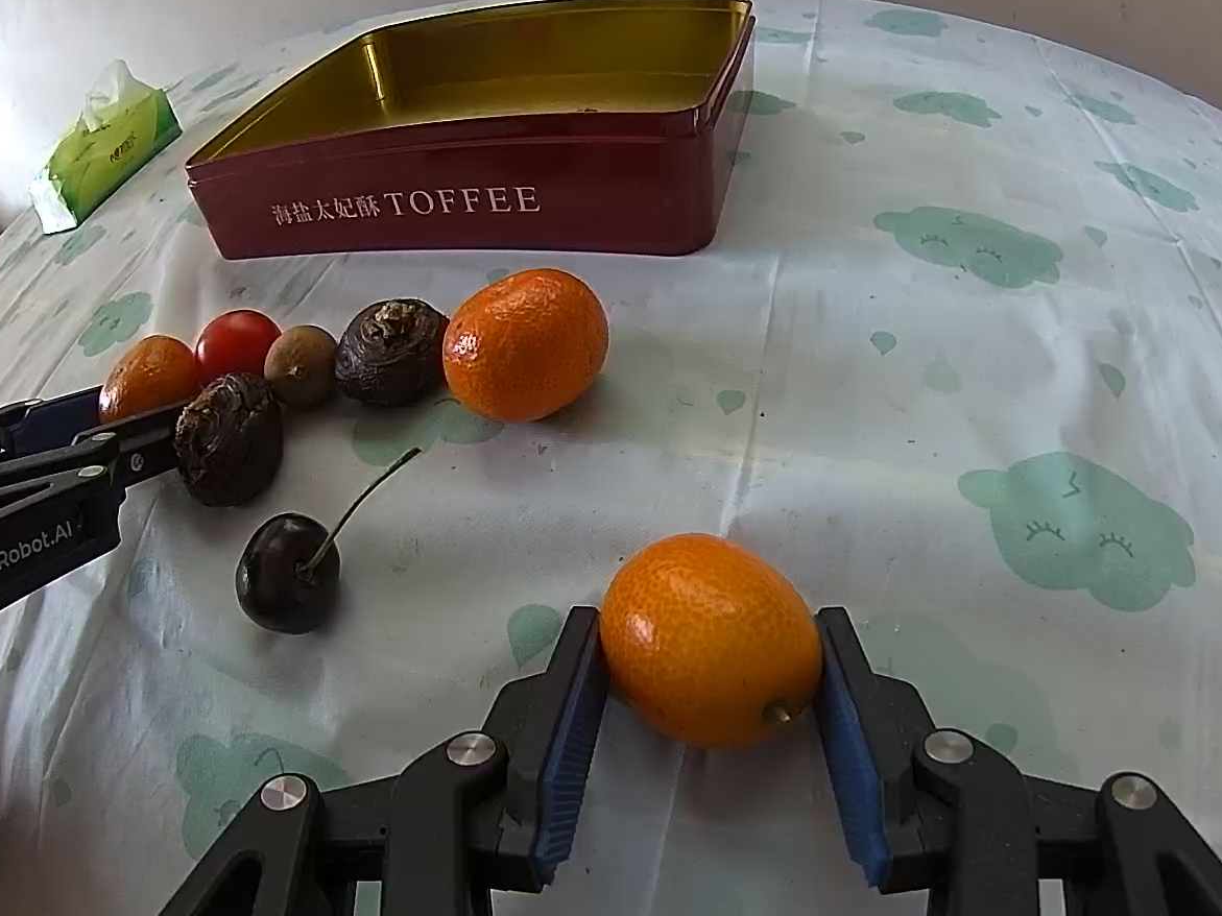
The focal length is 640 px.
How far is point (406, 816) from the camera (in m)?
0.062
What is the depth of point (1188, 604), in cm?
12.9
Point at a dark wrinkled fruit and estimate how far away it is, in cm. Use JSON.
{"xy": [225, 440], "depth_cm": 13.6}
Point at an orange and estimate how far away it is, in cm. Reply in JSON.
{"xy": [712, 643], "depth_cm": 9.8}
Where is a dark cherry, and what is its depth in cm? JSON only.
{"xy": [289, 563], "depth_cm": 11.7}
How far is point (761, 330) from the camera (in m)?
0.183
